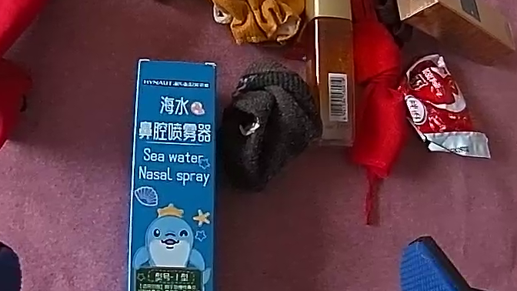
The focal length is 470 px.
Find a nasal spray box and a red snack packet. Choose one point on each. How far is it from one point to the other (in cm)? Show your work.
Nasal spray box: at (171, 243), depth ≈ 24.3 cm
Red snack packet: at (432, 97), depth ≈ 31.1 cm
Gap in the image plane ≈ 19.5 cm
Depth gap = 31.1 − 24.3 = 6.8 cm
Total distance = √(gap in the image plane² + depth gap²) = √(19.5² + 6.8²) = 20.7 cm
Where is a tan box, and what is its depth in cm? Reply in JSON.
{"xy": [432, 0], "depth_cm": 29.5}
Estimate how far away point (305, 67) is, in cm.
34.0
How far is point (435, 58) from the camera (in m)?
0.345
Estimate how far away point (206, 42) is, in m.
0.334
